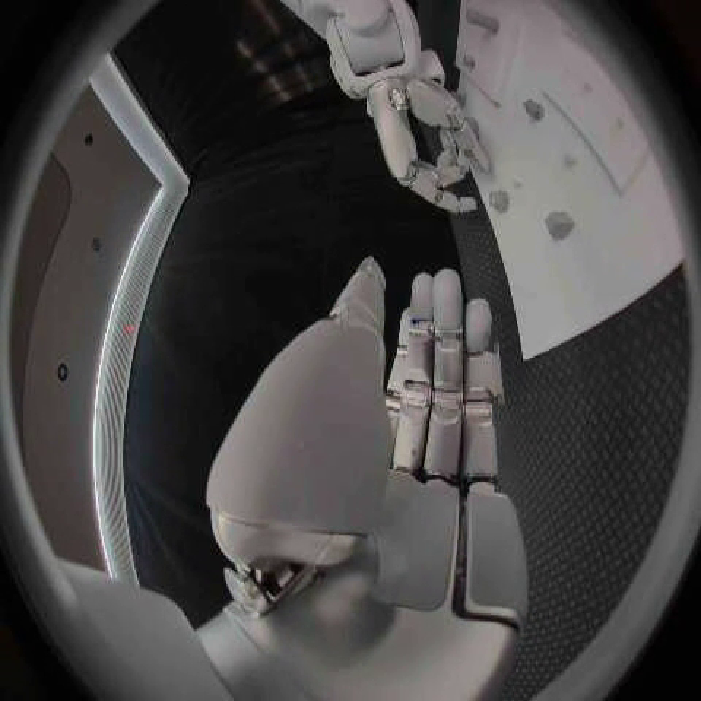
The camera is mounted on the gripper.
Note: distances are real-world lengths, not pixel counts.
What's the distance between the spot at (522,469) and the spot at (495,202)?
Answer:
Approximately 207mm.
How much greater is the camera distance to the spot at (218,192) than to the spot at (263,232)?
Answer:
Approximately 169mm.
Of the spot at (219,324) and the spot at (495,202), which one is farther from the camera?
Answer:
The spot at (219,324).
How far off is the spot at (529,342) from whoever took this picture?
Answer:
Approximately 131mm.
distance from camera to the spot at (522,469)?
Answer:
Approximately 132mm.
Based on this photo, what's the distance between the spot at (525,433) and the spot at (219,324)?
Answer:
Approximately 924mm.
